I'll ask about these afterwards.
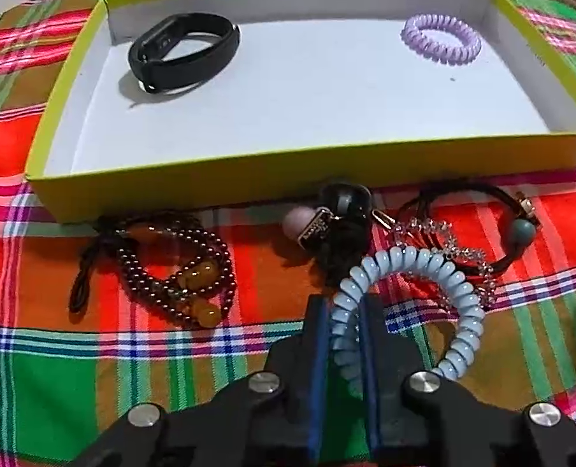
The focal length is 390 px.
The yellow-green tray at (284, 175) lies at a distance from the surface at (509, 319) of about 10.7 centimetres.
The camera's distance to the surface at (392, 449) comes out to 6.6 centimetres.
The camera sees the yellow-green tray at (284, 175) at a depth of 14.6 centimetres.
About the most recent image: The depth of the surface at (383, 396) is 7.7 centimetres.
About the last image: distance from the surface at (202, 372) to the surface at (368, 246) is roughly 7.8 centimetres
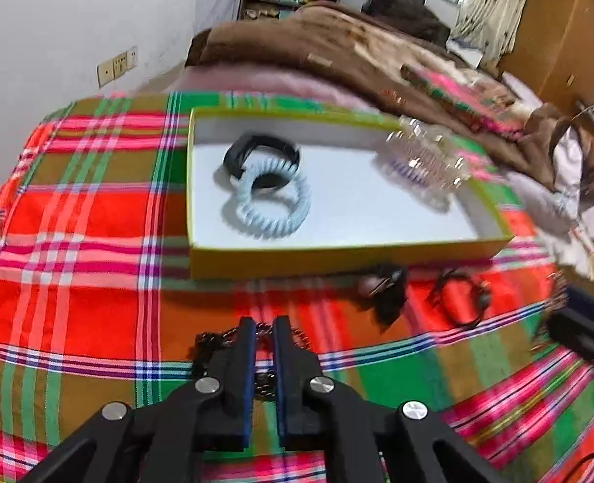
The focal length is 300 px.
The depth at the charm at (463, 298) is 21.4 centimetres.
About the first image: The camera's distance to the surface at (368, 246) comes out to 14.7 centimetres.
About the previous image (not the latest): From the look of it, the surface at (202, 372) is 13.2 centimetres from the camera.
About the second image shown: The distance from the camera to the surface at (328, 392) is 7.6 centimetres.
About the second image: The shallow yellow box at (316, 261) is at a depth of 17.5 centimetres.
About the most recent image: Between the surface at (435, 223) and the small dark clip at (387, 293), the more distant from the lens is the surface at (435, 223).
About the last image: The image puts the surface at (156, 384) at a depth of 12.8 centimetres.
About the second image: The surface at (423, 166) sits 27.5 centimetres from the camera.
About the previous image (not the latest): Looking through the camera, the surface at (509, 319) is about 13.7 centimetres away.
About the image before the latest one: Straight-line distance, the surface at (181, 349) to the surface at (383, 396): 8.4 centimetres.
